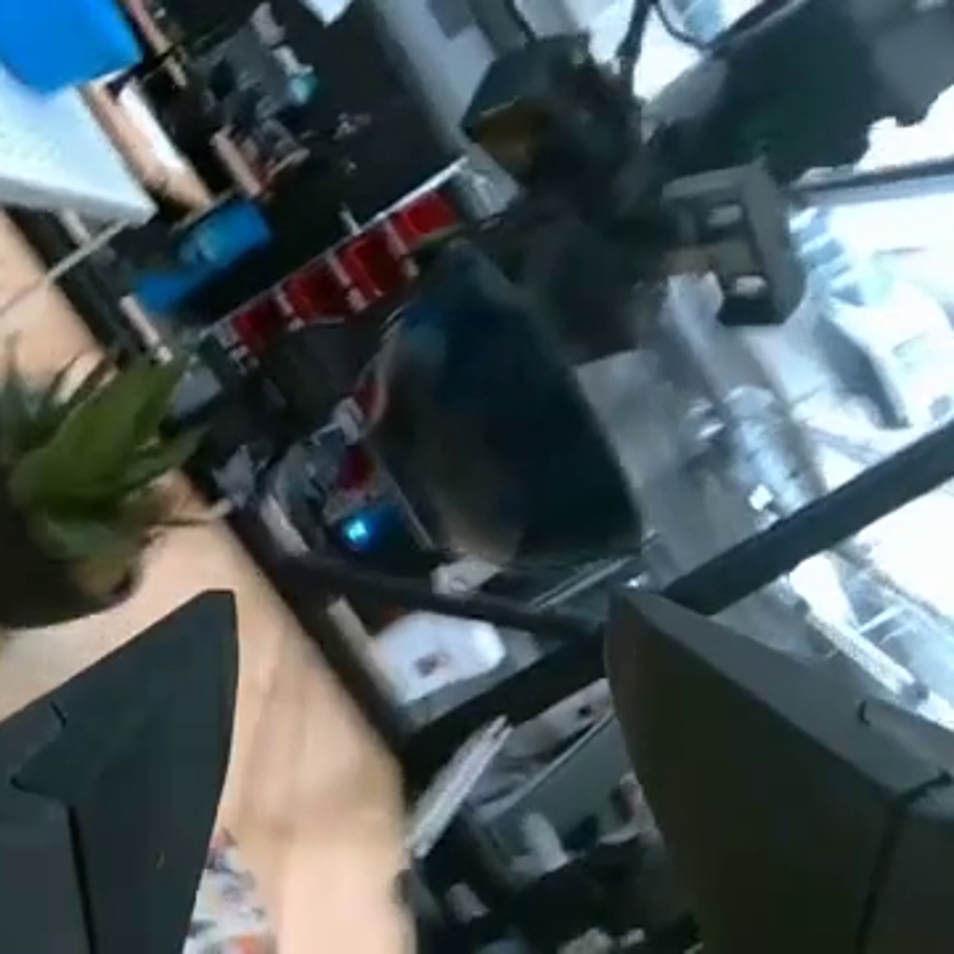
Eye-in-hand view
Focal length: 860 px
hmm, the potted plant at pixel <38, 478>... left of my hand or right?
left
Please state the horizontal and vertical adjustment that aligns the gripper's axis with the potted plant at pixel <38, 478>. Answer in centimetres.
left by 13.4 / down by 5.7
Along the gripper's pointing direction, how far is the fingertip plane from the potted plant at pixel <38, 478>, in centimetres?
22.0
